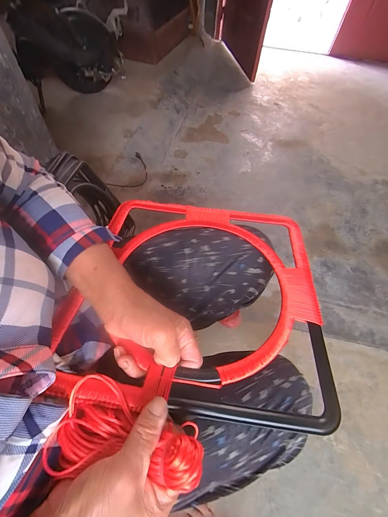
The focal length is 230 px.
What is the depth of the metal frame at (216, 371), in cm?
32.9
